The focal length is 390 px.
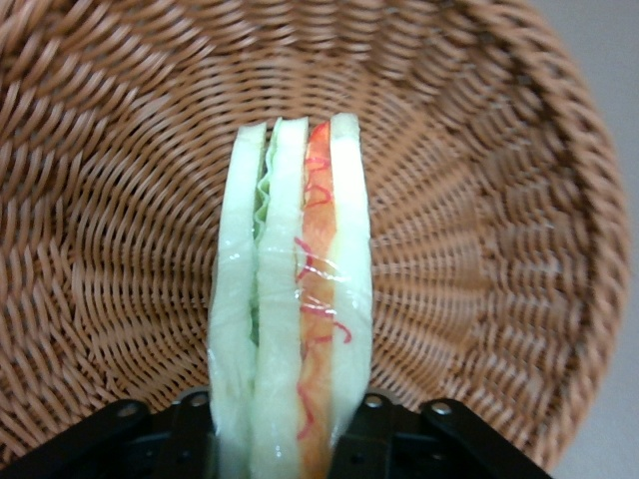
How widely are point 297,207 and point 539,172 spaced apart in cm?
11.4

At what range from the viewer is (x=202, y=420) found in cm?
10.9

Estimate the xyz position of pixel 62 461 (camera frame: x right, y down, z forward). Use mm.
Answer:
(-61, 51, 91)

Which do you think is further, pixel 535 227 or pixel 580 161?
pixel 535 227

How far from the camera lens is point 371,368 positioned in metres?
0.210

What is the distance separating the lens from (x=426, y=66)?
0.174 meters

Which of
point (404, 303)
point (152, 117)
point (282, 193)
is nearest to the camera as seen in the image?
point (282, 193)

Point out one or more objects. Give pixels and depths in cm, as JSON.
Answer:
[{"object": "woven basket", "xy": [499, 201], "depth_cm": 19.4}, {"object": "sandwich", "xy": [291, 299], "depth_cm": 12.0}]

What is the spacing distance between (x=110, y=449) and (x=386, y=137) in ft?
0.533

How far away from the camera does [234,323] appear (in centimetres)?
11.8

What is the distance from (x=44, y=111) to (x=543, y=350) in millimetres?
246

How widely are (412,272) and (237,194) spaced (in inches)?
4.08

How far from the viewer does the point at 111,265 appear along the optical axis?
191 mm

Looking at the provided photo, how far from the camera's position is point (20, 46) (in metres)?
0.140

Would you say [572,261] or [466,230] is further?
[466,230]

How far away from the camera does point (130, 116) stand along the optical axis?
0.588 feet

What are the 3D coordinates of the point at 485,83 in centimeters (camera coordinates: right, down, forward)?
(7.0, -6.9, 16.5)

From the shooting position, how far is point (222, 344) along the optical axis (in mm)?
116
